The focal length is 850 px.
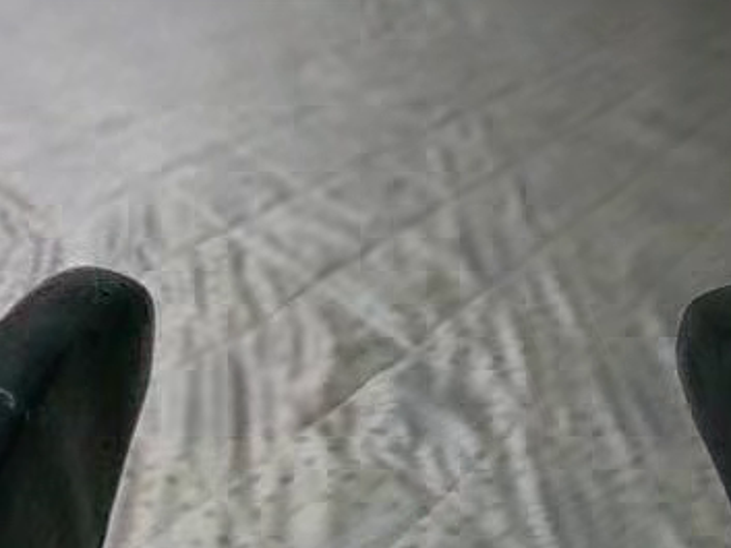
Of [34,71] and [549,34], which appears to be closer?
[34,71]

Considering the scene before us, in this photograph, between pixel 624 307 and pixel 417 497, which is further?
pixel 624 307

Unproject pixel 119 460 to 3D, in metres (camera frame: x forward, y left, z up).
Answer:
(0.095, 0.028, -0.021)

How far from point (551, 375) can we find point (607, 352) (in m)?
0.058

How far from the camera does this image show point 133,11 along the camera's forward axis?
0.995 m

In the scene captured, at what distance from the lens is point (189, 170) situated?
0.750 meters

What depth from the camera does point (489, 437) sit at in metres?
0.549

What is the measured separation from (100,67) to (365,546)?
0.614 metres

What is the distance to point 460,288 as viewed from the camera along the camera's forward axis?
2.192ft

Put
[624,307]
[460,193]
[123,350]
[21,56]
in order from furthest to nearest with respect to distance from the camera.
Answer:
[21,56] > [460,193] > [624,307] > [123,350]

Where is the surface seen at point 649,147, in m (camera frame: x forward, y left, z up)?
(0.892, -0.302, 0.134)

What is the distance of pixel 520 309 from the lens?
0.657 meters

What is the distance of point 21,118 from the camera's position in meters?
0.784

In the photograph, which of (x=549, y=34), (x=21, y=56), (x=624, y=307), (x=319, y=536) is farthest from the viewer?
(x=549, y=34)

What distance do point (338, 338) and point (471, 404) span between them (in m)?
0.106

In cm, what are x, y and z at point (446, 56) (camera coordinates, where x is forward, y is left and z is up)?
(100.4, -9.6, 26.0)

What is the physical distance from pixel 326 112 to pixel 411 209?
0.591 feet

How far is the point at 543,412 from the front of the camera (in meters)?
0.573

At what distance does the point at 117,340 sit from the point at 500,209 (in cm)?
68.9

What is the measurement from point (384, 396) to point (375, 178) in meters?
0.270

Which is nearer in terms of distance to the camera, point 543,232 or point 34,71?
point 543,232

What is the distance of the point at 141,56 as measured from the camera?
90.9 cm

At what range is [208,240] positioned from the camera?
2.208 ft
